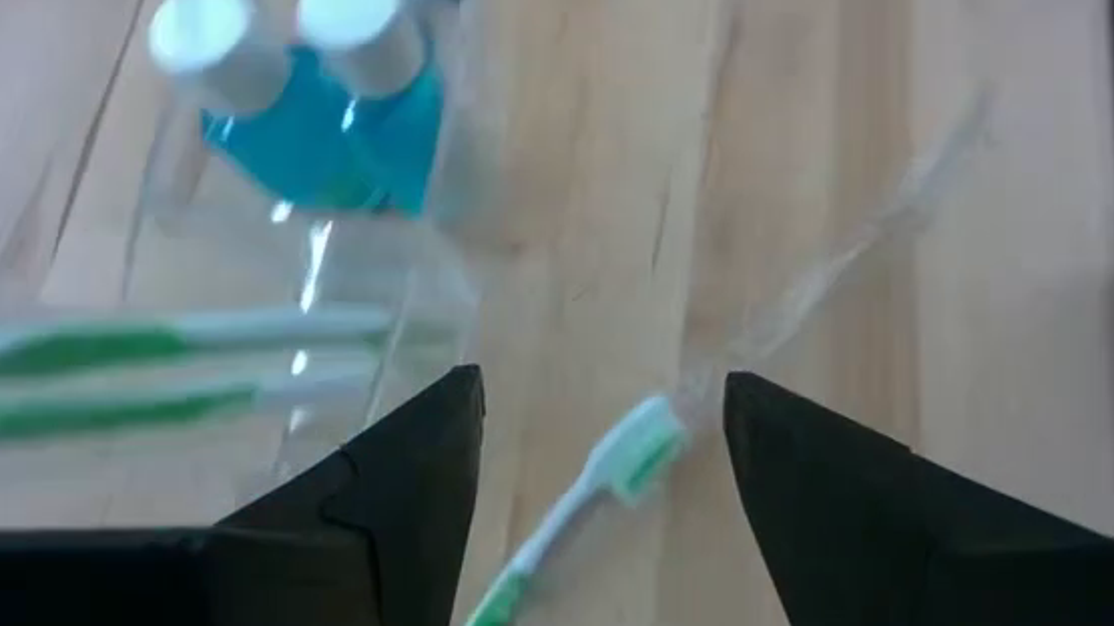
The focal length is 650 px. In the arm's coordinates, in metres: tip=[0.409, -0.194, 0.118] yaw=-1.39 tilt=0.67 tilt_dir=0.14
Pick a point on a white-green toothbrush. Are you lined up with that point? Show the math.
White-green toothbrush: pixel (613, 478)
Spot straight below the gripper: (568, 443)
Error right in the image ≈ 0.013 m
Error up in the image ≈ -0.011 m
Image right, in the arm's axes = (cos(yaw), sin(yaw)) = (cos(-1.39), sin(-1.39)) = (0.180, -0.984)
Image up, in the arm's axes = (-sin(yaw), cos(yaw)) = (0.984, 0.180)
Move = error right × image right + error up × image up = 0.013 × (0.180, -0.984) + (-0.011) × (0.984, 0.180) = (-0.008, -0.015) m
Goal = tip + move = (0.409, -0.194) + (-0.008, -0.015) = (0.401, -0.209) m
Distance to move = √((-0.008)² + (-0.015)²) = 0.017 m
Lined up (within 0.02 m)? 0.017 < 0.02, so yes
